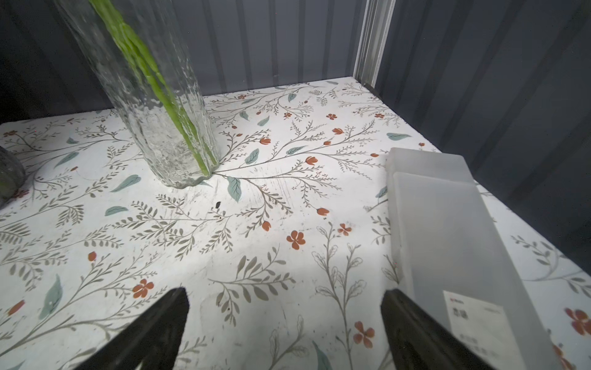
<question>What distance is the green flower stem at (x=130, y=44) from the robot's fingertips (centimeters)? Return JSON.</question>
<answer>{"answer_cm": 18.7}</answer>
